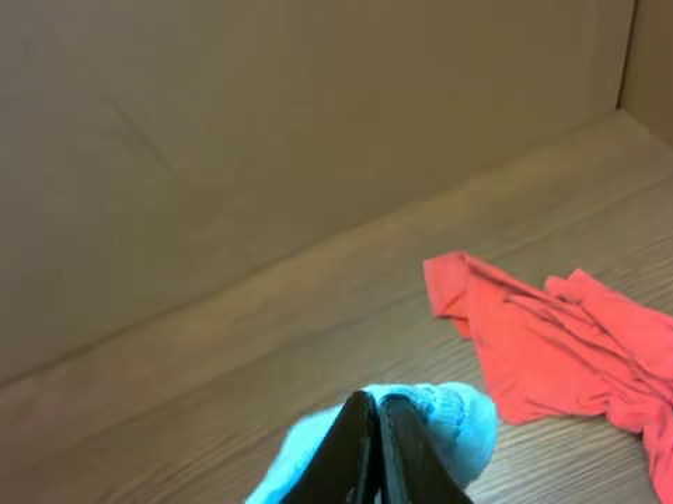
Question: Which object, the spot at column 311, row 108 or the spot at column 662, row 384, has more distance to the camera?
[A] the spot at column 662, row 384 [B] the spot at column 311, row 108
Answer: [B]

Question: Is the spot at column 164, row 35 out past 10 inches from the camera?
[A] No [B] Yes
Answer: [B]

Question: Which is further into the scene, the spot at column 410, row 324 or the spot at column 264, row 70?
[A] the spot at column 410, row 324 [B] the spot at column 264, row 70
Answer: [A]

Question: Along the optical axis, what's the offset from the spot at column 627, row 345 to the spot at column 154, row 199?
[A] 5 inches [B] 9 inches
Answer: [A]

Question: Checking: how far is the spot at column 264, row 70 from the spot at column 311, row 108?
[A] 7 inches [B] 15 inches [C] 3 inches
Answer: [C]

Question: What's the length of the vector from the spot at column 662, row 384 to the spot at column 627, row 345?
[A] 4 inches [B] 2 inches
Answer: [B]

